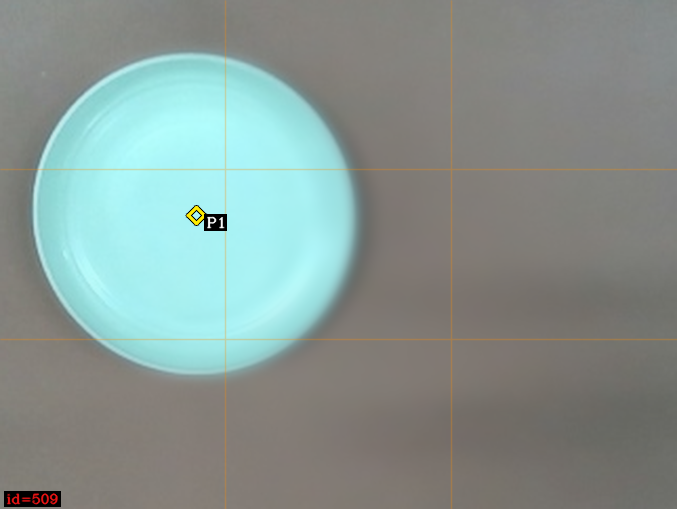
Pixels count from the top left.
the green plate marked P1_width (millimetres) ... 199
